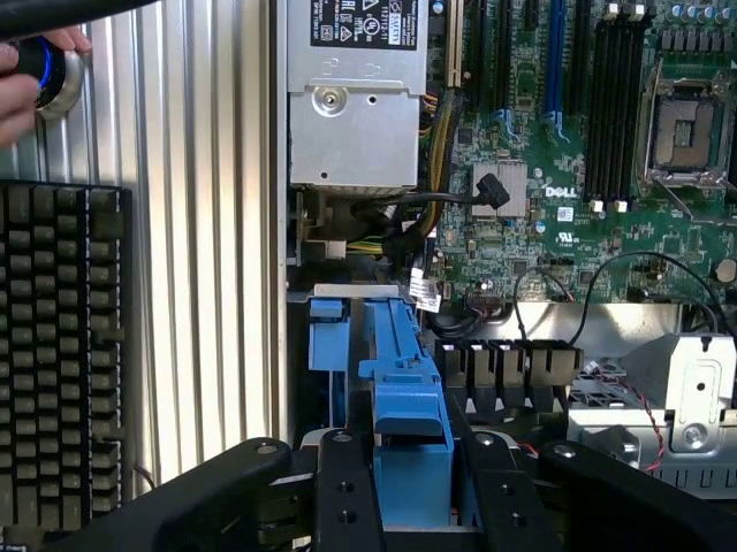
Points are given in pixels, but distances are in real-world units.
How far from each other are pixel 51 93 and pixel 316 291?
11.42 inches

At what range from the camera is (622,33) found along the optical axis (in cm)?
35.8

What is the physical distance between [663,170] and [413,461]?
0.384 meters

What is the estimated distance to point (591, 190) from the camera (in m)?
0.375

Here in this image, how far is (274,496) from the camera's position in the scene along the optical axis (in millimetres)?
97

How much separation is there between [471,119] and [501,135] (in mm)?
28

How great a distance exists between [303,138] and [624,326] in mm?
345

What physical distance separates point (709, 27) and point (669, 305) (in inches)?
9.21

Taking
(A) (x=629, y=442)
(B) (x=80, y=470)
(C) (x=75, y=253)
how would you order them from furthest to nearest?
(B) (x=80, y=470) > (C) (x=75, y=253) > (A) (x=629, y=442)

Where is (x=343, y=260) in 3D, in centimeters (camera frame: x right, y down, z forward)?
(-1.6, -1.4, 30.1)

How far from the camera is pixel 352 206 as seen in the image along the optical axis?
0.313 metres

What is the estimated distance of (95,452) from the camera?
1.238 feet

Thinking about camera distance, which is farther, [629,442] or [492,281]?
[492,281]

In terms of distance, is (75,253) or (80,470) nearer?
(75,253)

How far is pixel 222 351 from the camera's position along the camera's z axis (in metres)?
0.405

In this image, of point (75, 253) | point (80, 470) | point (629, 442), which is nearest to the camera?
point (629, 442)

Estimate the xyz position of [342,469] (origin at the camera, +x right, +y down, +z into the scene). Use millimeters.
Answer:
(-5, 38, 92)

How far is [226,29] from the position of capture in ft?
1.220

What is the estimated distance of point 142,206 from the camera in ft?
1.264

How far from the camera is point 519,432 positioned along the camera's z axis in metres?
0.315

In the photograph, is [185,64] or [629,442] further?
[185,64]

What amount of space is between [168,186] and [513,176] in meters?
0.288

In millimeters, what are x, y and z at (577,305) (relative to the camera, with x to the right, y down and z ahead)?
(187, 22, 404)
